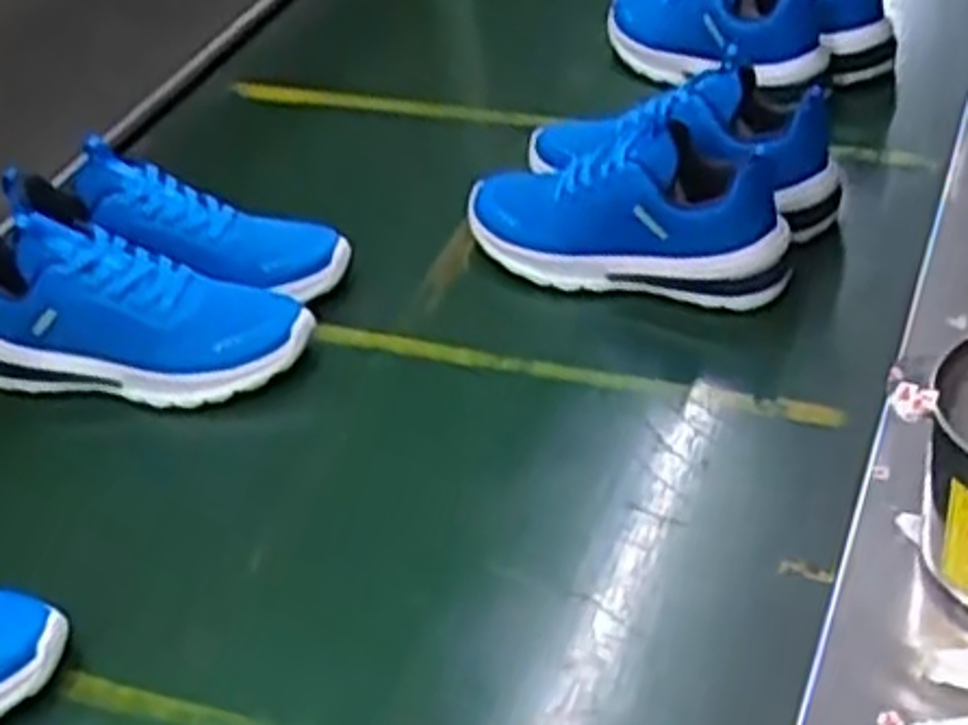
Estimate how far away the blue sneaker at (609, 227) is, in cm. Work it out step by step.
Edges: (468, 195), (791, 233)
Real size parallel to the image plane ≈ 25.0 cm
Size in the image = √((791 - 468)² + (233 - 195)²) = 325 px
Focal length ≈ 1280 px
Depth = focal length × real size / size in the image = 1280 × 25.0 / 325 = 98.5 cm
